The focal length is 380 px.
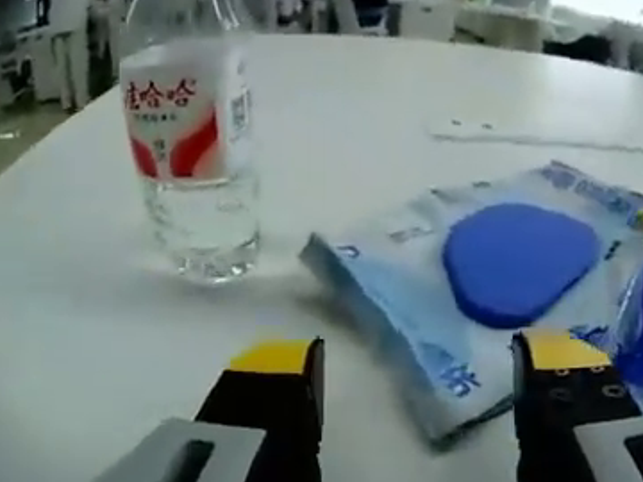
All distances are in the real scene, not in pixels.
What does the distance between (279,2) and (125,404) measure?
250.7 cm

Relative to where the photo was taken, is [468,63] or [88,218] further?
[468,63]

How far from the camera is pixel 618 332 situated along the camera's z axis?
0.401 feet

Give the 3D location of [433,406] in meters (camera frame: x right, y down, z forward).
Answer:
(0.037, 0.061, 0.124)

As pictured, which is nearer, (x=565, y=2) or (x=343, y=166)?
(x=343, y=166)

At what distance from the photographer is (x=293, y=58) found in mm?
587

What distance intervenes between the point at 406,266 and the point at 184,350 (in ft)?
0.368

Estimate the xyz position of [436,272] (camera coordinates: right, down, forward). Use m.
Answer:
(0.056, 0.016, 0.180)

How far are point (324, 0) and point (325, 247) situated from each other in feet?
8.506

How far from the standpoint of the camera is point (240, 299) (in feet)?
0.602

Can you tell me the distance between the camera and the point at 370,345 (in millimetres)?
161

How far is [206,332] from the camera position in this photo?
167 millimetres

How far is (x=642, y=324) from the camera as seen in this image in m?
0.120

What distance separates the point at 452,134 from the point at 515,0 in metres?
5.179

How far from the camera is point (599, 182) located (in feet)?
0.711

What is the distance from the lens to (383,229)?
200 millimetres

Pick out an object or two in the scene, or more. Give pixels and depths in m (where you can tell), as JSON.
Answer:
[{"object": "blue disc", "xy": [486, 275], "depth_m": 0.171}, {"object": "capped water bottle", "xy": [188, 99]}]

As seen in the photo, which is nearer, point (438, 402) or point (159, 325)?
point (438, 402)
